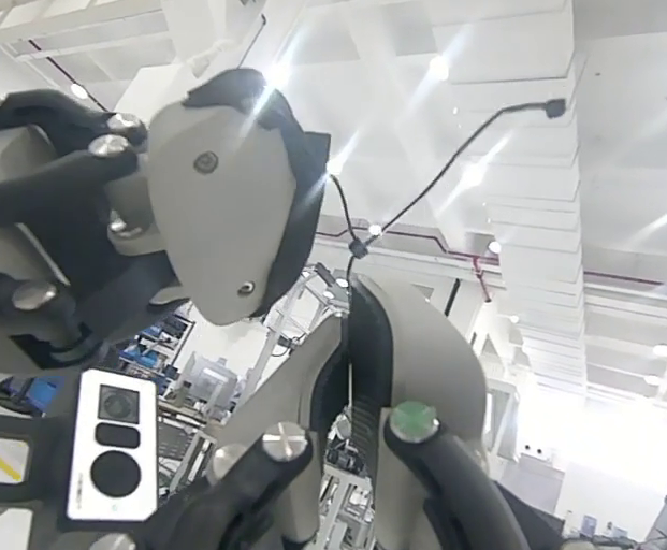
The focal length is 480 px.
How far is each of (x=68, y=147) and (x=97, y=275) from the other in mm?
42

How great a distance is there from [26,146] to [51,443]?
0.370ft

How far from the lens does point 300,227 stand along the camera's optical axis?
0.131 m

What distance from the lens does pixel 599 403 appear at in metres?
6.891

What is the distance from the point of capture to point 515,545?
0.065 meters

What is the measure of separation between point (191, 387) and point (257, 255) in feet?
14.936

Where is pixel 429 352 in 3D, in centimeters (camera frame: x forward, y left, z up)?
(9.6, -2.0, -1.6)

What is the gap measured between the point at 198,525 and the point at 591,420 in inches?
316.62

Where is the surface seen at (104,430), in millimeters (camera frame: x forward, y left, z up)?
(180, 87, -60)

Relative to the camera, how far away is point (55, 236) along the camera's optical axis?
105 millimetres

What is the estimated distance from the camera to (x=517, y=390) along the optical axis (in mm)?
7165

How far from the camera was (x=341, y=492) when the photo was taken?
381.6 centimetres

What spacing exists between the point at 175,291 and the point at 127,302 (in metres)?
0.013

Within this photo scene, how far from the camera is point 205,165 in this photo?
11.0 centimetres

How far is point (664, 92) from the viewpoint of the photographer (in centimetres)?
421.0

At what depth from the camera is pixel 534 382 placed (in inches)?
284.85

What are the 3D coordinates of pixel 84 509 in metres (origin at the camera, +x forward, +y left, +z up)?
(0.157, 0.083, -0.079)

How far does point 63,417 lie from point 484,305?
7.400 m
